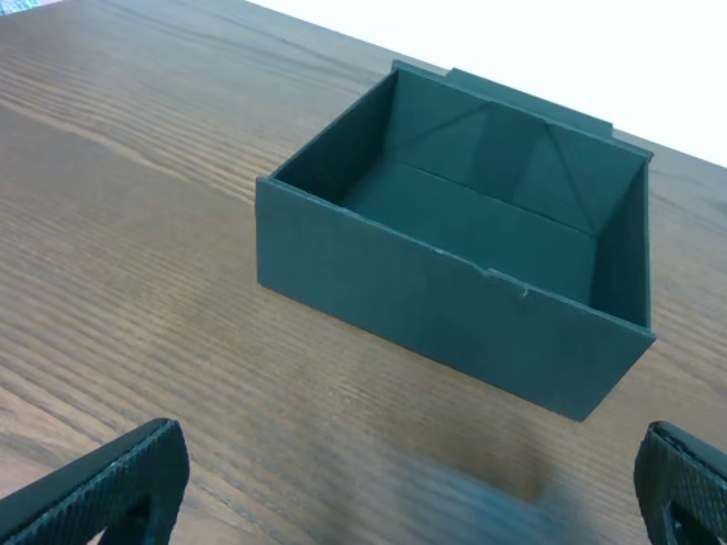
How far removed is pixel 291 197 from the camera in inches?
9.35

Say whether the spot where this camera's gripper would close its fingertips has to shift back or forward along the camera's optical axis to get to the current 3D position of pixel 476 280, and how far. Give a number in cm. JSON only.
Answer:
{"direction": "forward", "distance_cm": 12.8}

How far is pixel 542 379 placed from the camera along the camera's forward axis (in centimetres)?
25.1

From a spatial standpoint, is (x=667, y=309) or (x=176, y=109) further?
(x=176, y=109)

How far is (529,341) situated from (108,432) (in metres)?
0.20

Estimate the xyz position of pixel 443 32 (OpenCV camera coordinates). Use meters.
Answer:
(0.098, -0.293, 0.593)

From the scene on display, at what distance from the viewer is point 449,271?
8.92 inches

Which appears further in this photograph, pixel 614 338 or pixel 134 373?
pixel 134 373

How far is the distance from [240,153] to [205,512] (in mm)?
270

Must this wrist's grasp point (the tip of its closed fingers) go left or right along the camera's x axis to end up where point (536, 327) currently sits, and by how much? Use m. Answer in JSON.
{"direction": "right", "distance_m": 0.075}

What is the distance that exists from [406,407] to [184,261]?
6.34 inches

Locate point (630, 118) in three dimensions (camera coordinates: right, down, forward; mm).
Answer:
(315, -181, 550)

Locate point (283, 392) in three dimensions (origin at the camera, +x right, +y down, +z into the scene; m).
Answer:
(-0.040, 0.061, 0.255)

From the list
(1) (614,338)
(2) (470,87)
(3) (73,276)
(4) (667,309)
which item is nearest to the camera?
(1) (614,338)

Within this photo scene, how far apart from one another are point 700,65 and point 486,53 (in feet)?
0.77

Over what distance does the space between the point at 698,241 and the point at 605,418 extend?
0.24m

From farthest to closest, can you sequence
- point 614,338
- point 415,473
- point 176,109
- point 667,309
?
point 176,109 > point 667,309 > point 415,473 > point 614,338

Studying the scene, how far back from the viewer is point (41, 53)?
0.46 meters

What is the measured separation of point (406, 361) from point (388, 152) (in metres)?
0.20

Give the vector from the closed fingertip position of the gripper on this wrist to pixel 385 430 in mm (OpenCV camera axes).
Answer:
(4, 46, 153)

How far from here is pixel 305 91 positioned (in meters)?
0.49

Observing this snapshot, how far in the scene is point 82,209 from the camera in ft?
1.08

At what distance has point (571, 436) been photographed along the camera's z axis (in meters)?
0.26

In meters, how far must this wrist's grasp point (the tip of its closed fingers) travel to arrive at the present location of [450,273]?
0.14

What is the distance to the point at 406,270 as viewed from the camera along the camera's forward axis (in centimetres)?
23.8

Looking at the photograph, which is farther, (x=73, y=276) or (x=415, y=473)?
(x=73, y=276)

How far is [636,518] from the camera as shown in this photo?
0.23 m
